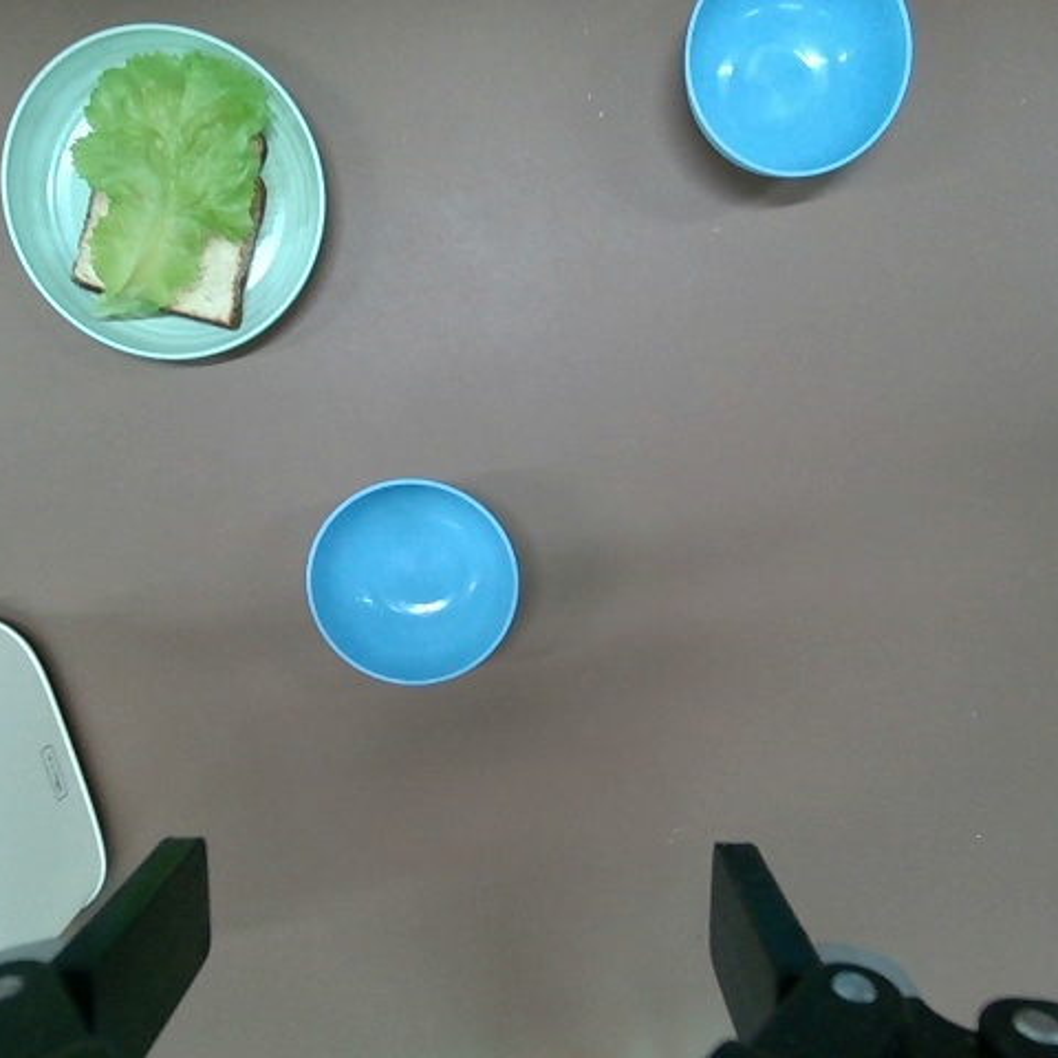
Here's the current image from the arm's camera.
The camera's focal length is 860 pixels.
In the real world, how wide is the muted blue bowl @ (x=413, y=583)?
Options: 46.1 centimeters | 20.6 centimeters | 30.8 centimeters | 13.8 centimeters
13.8 centimeters
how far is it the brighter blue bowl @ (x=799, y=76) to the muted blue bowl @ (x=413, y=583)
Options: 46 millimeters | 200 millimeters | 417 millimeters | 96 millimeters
417 millimeters
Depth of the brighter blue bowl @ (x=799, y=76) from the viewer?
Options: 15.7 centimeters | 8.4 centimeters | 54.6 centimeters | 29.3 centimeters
54.6 centimeters
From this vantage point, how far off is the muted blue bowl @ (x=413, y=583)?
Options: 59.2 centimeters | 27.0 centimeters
59.2 centimeters
